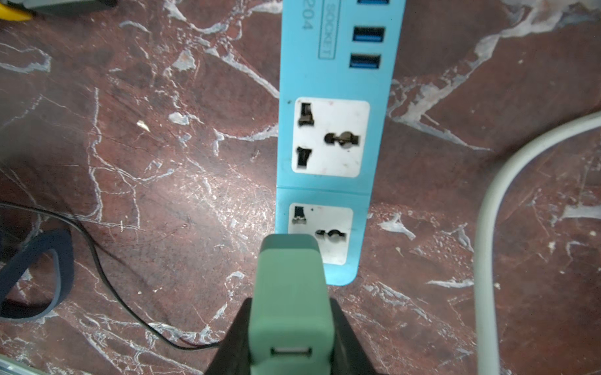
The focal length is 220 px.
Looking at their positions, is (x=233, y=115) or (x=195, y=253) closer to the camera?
(x=233, y=115)

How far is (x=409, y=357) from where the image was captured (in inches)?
7.67

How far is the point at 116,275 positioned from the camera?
18.2 centimetres

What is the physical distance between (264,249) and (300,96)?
0.215 ft

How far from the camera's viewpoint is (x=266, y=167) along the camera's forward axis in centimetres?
14.5

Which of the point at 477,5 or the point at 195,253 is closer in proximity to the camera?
the point at 477,5

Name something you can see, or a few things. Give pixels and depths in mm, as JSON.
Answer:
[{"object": "light-blue power strip", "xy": [334, 81], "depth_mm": 99}, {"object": "green adapter block", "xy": [290, 282], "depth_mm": 76}]

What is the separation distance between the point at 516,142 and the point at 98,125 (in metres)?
0.26

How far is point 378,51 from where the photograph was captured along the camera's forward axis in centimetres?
9.5

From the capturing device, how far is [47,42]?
0.12 metres

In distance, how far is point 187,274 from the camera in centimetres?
17.8

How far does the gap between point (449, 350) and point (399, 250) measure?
0.10m

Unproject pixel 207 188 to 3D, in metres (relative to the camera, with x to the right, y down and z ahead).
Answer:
(-0.065, 0.001, 0.152)

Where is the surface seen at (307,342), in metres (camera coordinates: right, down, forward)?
(0.002, 0.042, 0.066)

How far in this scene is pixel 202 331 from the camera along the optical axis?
0.20 meters

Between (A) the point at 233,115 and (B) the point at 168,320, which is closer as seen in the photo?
(A) the point at 233,115

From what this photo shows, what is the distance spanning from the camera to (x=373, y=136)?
106 mm

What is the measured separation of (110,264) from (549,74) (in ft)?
1.04
